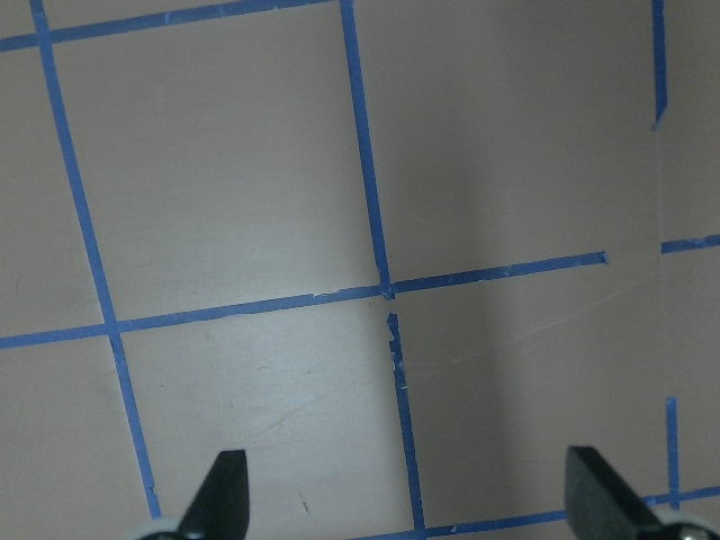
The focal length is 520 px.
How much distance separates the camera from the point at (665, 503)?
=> ~48.5 cm
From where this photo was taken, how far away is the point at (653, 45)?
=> ~41.1 cm
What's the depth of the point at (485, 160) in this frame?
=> ~42.7 cm
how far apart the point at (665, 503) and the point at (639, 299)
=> ~20.0 cm
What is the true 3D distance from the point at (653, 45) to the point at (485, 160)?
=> ~15.7 cm
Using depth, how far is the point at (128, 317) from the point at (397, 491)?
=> ~28.6 cm
